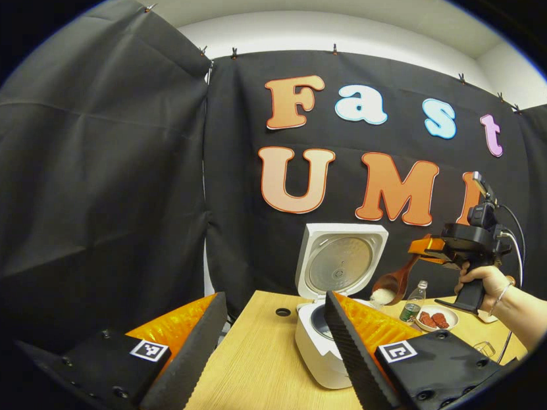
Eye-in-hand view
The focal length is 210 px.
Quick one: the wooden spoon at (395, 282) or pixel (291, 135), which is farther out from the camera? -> pixel (291, 135)
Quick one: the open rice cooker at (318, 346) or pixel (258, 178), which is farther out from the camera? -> pixel (258, 178)
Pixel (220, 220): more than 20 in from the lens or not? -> yes
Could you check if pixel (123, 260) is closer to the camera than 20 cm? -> no
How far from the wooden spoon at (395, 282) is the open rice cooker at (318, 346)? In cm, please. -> 24.3 cm
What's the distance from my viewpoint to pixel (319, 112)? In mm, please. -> 842 mm
